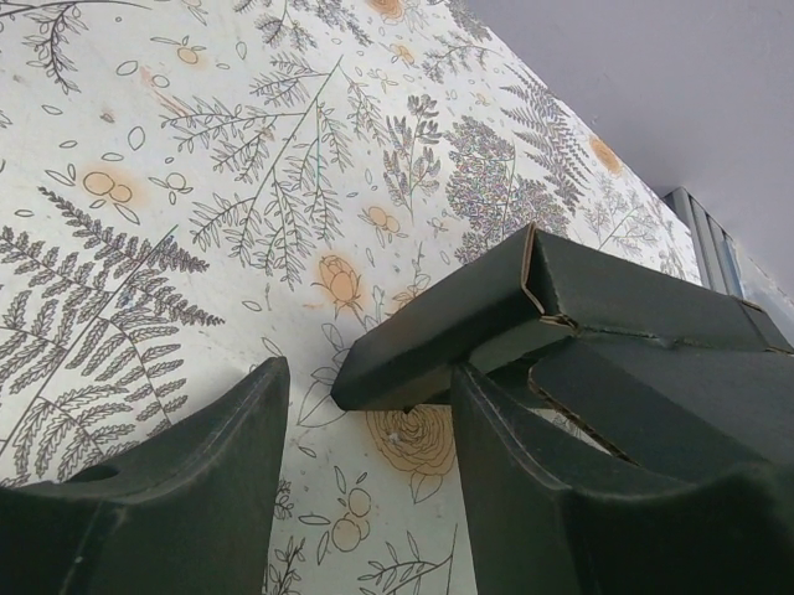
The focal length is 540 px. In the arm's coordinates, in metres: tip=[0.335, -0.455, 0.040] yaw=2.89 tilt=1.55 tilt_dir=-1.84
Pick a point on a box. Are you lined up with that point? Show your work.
Box: pixel (542, 291)
Where the gripper would land, going straight down: (324, 406)
Gap right in the image ≈ 0.016 m
Gap up in the image ≈ 0.003 m
Image right, in the arm's axes = (cos(yaw), sin(yaw)) = (cos(2.89), sin(2.89)) = (-0.969, 0.249)
Image up, in the arm's axes = (-sin(yaw), cos(yaw)) = (-0.249, -0.969)
Move = gap right · image right + gap up · image up = 0.016 · (-0.969, 0.249) + 0.003 · (-0.249, -0.969) = (-0.016, 0.001) m
Goal = tip + move = (0.335, -0.455) + (-0.016, 0.001) = (0.319, -0.454) m
Distance to move = √((-0.016)² + 0.001²) = 0.016 m
Lined up (within 0.02 m)? 0.016 < 0.02, so yes
